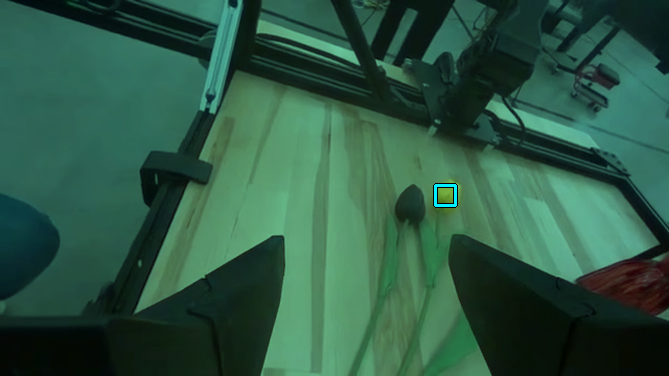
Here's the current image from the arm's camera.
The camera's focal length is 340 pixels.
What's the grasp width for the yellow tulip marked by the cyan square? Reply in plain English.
Maybe 1.3 inches.

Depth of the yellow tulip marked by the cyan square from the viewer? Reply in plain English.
Roughly 15.8 inches from the viewpoint.

